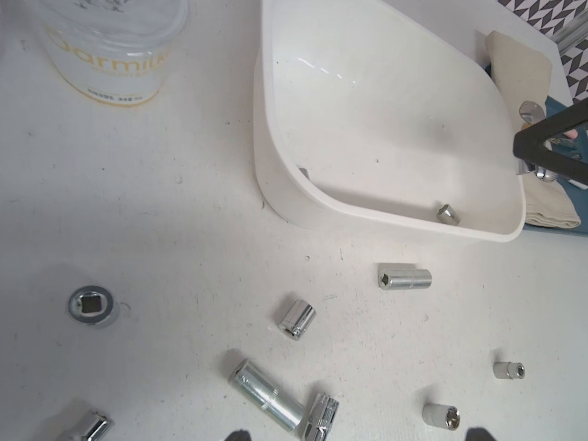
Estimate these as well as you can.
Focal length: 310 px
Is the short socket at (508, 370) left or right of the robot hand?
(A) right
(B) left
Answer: A
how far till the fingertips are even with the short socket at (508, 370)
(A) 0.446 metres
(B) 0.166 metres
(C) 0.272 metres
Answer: B
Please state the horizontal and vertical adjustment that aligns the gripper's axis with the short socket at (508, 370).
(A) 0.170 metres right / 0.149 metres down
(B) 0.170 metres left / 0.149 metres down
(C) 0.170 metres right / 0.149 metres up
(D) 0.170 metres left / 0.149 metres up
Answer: A
